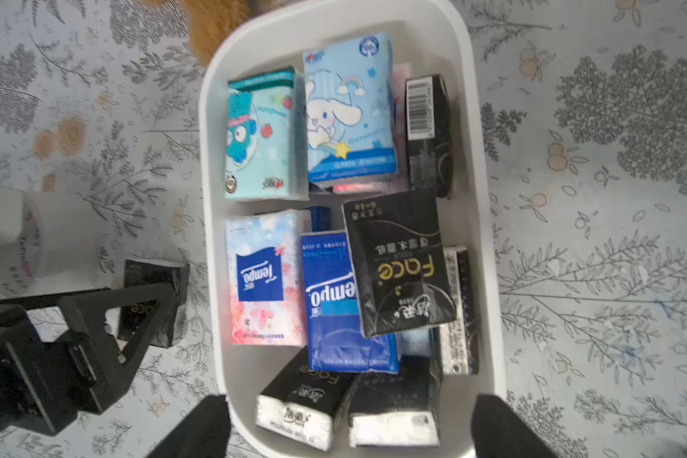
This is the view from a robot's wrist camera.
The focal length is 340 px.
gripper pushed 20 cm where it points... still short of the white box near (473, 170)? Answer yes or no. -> No
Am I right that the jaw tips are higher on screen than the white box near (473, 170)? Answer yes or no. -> No.
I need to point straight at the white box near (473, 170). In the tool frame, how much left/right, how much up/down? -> You'd move 2.3 in to the right and 1.4 in up.
